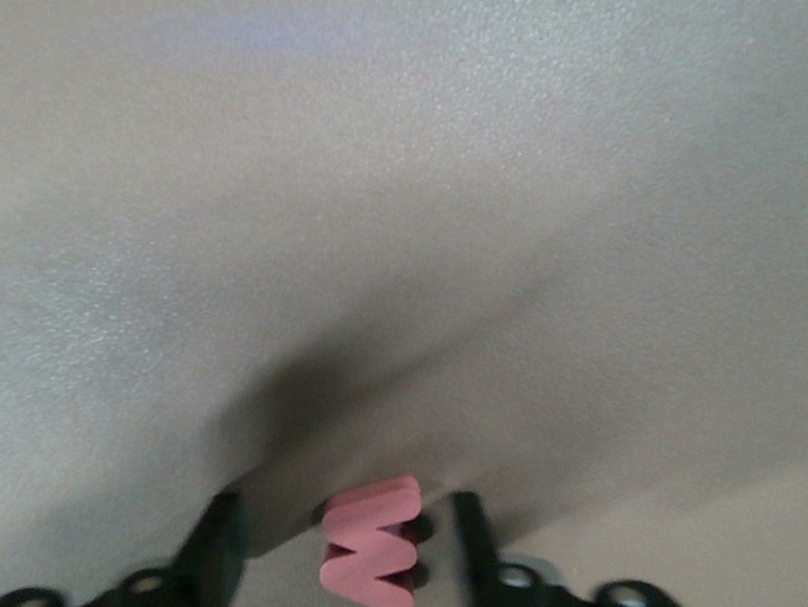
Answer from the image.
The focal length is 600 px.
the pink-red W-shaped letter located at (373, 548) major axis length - 3.2 cm.
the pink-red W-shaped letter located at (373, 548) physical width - 2.2 cm.
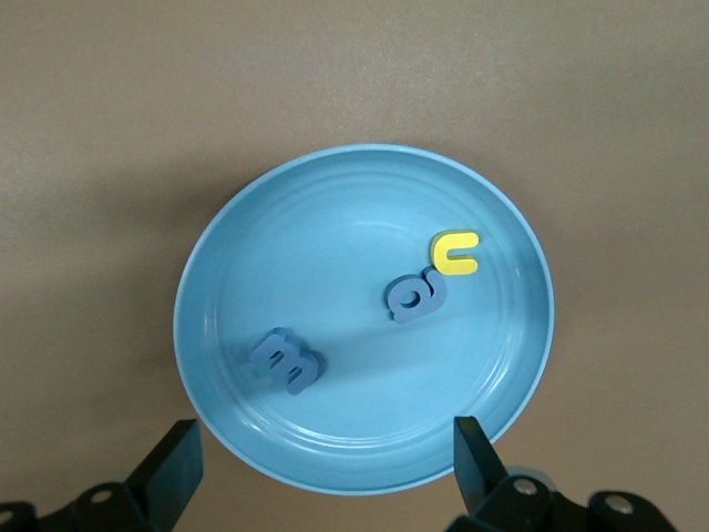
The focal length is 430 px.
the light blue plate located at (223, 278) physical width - 19.1 cm.
